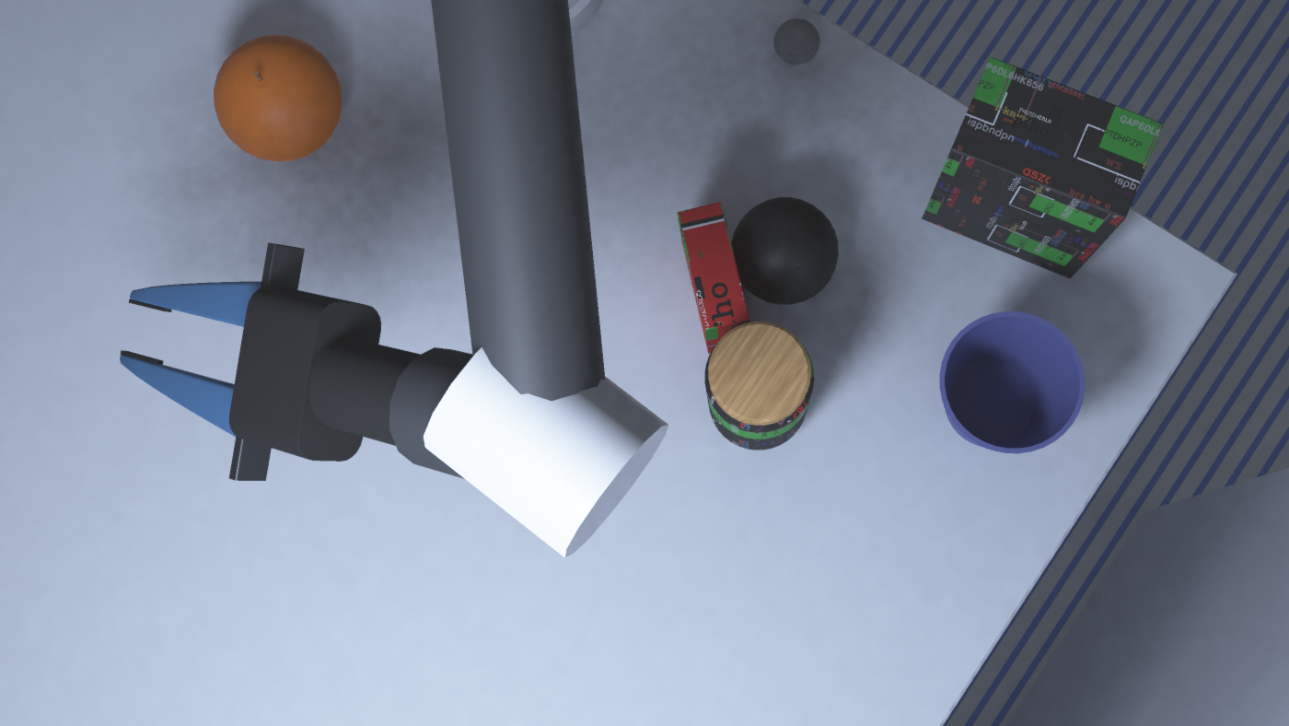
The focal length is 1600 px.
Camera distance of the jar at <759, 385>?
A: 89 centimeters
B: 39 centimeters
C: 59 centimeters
A
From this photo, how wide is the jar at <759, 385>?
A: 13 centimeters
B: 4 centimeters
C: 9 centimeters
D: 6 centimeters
D
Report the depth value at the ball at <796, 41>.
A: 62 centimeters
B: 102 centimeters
B
